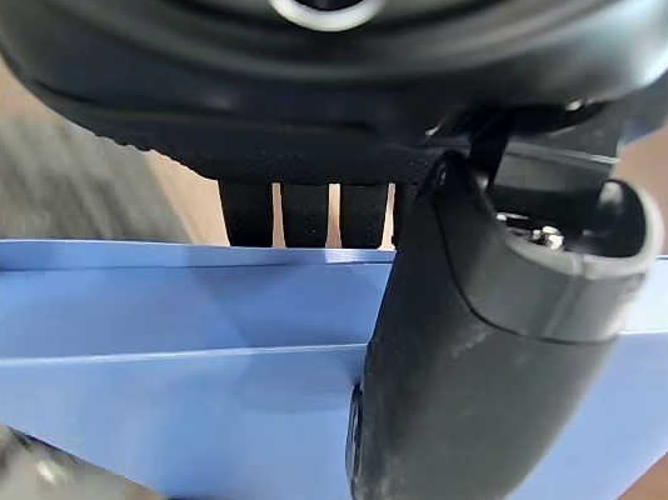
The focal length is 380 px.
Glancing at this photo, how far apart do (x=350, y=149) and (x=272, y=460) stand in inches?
4.54

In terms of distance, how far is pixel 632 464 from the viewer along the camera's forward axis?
0.167 meters

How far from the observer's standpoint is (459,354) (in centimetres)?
6.0

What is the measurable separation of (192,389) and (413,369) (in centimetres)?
7.0

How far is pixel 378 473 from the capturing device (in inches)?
3.36

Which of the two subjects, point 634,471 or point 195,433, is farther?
point 634,471

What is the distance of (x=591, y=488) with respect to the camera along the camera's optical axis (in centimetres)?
18.0

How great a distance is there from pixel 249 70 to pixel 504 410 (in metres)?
0.066

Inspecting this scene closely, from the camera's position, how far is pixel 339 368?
0.103 m

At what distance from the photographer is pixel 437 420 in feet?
0.226

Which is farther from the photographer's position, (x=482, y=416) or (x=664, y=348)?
(x=664, y=348)

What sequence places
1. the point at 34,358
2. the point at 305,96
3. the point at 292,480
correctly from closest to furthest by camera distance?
the point at 305,96 < the point at 34,358 < the point at 292,480

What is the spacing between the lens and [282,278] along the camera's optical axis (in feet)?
0.390

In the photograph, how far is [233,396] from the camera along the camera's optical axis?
4.33 inches

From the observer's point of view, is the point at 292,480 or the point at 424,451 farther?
the point at 292,480

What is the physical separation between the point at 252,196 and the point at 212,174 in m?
0.025

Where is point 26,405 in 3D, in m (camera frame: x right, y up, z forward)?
(-0.086, -0.044, 0.108)

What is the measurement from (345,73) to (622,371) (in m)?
0.144

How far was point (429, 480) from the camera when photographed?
0.080 m

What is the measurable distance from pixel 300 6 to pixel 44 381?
0.370ft

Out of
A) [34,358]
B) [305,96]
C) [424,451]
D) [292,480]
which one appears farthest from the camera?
[292,480]

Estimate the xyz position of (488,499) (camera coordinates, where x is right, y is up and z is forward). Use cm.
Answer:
(3.3, -5.4, 8.1)

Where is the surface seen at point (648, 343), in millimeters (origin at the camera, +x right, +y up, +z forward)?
(102, -30, 121)
